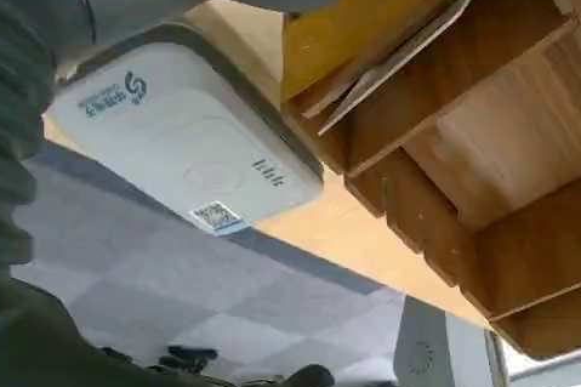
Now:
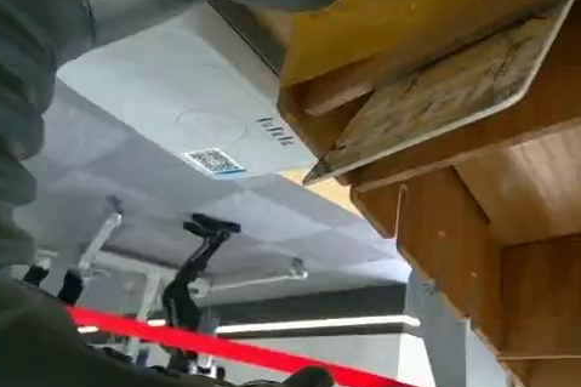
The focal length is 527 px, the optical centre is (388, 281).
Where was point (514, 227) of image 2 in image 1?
[480, 213]
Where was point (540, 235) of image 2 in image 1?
[502, 213]
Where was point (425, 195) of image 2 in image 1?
[403, 188]
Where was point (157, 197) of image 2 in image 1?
[130, 335]
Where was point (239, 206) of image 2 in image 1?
[214, 332]
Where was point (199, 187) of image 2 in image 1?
[178, 313]
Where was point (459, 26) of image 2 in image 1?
[407, 19]
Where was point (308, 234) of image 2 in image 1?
[284, 348]
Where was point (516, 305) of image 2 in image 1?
[494, 273]
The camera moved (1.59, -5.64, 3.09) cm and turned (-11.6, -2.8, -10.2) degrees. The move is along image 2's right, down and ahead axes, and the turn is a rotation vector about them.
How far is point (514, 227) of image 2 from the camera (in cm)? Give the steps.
Same point in image 1: (480, 213)
Lens distortion: small
Corrected for the turn = (480, 213) rotated by (11.6, 2.8, 10.2) degrees = (533, 120)
Disparity in y = 120 − 227 = -107 px
Pixels from centre = 120 − 281 = -161 px
Depth = (focal length × move down − pixels from centre × move ahead) ÷ disparity = (527 × (-5.64) − (-161) × 3.09) ÷ (-107) = (-2972.28 − (-497.49)) ÷ (-107) = -2474.79 ÷ (-107) = 23.1 cm
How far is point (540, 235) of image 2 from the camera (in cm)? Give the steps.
Same point in image 1: (502, 213)
Lens distortion: small
Corrected for the turn = (502, 213) rotated by (11.6, 2.8, 10.2) degrees = (556, 124)
Disparity in y = 124 − 235 = -111 px
Pixels from centre = 124 − 281 = -157 px
Depth = (focal length × move down − pixels from centre × move ahead) ÷ disparity = (527 × (-5.64) − (-157) × 3.09) ÷ (-111) = (-2972.28 − (-485.13)) ÷ (-111) = -2487.15 ÷ (-111) = 22.4 cm
